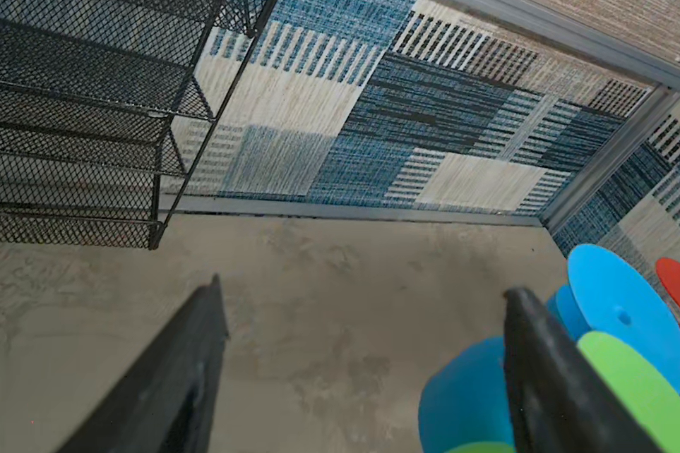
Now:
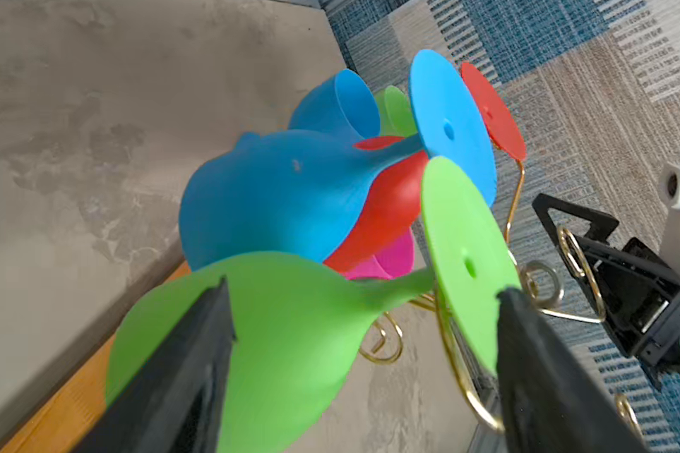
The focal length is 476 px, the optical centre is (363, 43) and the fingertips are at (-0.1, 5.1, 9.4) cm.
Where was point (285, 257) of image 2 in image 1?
[488, 444]
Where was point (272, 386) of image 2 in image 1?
out of view
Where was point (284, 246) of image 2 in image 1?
[489, 438]
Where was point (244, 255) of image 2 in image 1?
[461, 447]
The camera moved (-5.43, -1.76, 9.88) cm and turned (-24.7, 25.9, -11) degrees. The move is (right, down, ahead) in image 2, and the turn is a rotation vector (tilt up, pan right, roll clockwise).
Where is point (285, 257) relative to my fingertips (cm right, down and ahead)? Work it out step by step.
In image 1: (488, 444)
Lens distortion: small, but non-square pixels can throw off triangulation
Depth by eye ≈ 21.7 cm
Right of the camera ≈ -3.5 cm
Down from the camera ≈ 9.1 cm
From the fingertips = (right, down, depth) − fingertips = (-3.5, 9.1, 21.7) − (-0.1, 5.1, 9.4) = (-3.4, 4.0, 12.3) cm
Between the fingers? no
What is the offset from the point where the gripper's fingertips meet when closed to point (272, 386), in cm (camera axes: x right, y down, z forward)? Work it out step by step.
In image 1: out of view, so can't triangulate
Depth by eye ≈ 18.0 cm
Right of the camera ≈ -3.4 cm
Down from the camera ≈ 12.2 cm
From the fingertips = (right, down, depth) − fingertips = (-3.4, 12.2, 18.0) − (-0.1, 5.1, 9.4) = (-3.3, 7.1, 8.6) cm
Between the fingers? no
